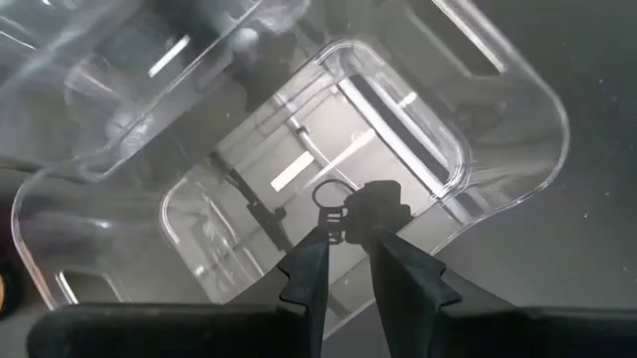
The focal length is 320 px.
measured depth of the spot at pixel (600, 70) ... 224 mm
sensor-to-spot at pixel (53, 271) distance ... 182 mm
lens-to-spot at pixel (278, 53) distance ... 270 mm
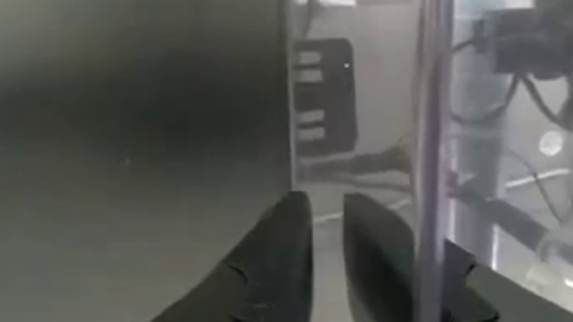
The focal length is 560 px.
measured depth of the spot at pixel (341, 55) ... 127 mm
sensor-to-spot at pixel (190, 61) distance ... 123 mm
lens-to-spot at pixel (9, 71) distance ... 115 mm
